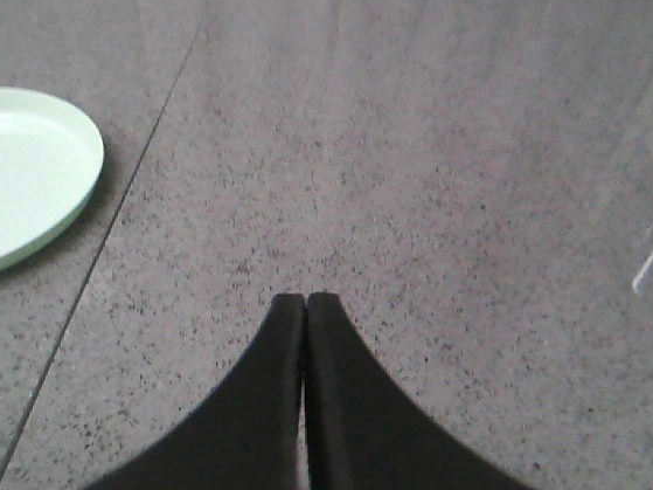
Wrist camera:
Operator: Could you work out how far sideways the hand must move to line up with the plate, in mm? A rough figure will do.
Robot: left 192
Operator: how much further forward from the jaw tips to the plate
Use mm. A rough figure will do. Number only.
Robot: 279
